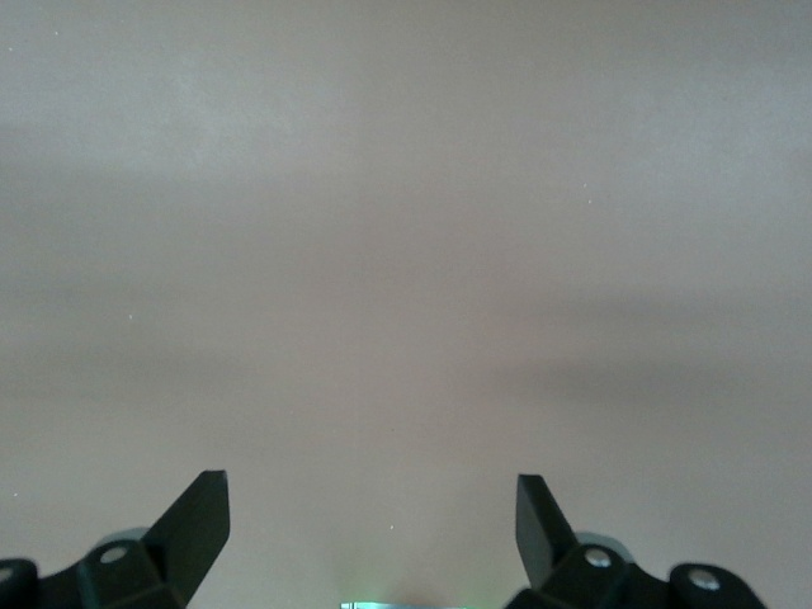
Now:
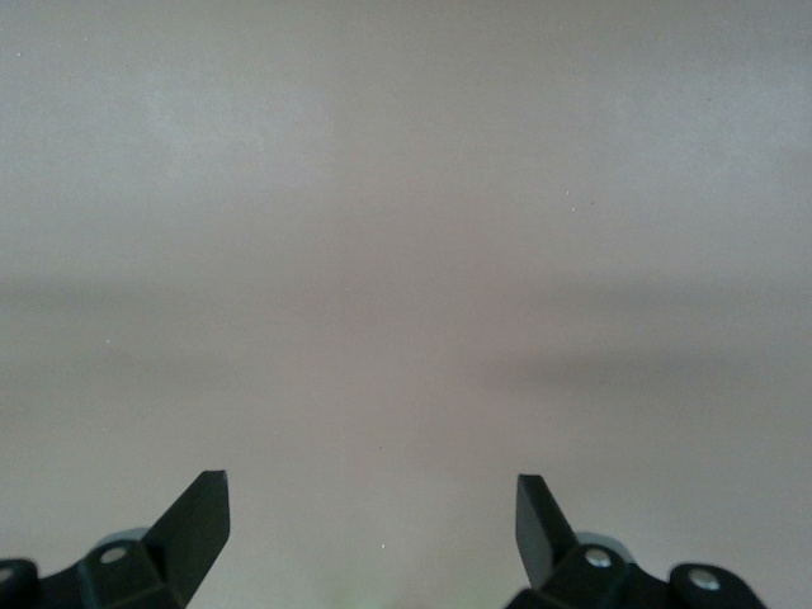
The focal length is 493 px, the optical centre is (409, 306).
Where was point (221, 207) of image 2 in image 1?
[247, 188]
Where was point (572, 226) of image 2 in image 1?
[589, 218]
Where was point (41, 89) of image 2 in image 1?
[76, 68]
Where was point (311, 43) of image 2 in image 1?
[342, 31]
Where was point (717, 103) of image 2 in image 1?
[733, 102]
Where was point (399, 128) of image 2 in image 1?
[423, 117]
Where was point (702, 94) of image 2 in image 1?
[718, 93]
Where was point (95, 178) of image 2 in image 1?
[125, 156]
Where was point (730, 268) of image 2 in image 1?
[740, 263]
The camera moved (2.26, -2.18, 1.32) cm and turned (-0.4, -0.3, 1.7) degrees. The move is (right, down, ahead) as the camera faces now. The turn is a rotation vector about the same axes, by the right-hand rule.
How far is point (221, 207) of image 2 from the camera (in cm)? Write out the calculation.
Match in image 1: (247, 188)
Lens distortion: small
Corrected for the turn = (247, 188) rotated by (0.4, 0.3, -1.7) degrees = (246, 189)
Parallax in x = 246 − 221 = 25 px
Pixels from centre = 246 − 409 = -163 px
Depth = (focal length × move right − pixels from centre × move ahead) / parallax = (493 × 2.26 − (-163) × 1.32) / 25 = (1114.18 − (-215.16)) / 25 = 1329.34 / 25 = 53.2 cm
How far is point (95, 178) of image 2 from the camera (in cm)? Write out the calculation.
Match in image 1: (125, 156)
Lens distortion: small
Corrected for the turn = (125, 156) rotated by (0.4, 0.3, -1.7) degrees = (123, 161)
Parallax in x = 123 − 95 = 28 px
Pixels from centre = 123 − 409 = -286 px
Depth = (focal length × move right − pixels from centre × move ahead) / parallax = (493 × 2.26 − (-286) × 1.32) / 28 = (1114.18 − (-377.52)) / 28 = 1491.7 / 28 = 53.3 cm
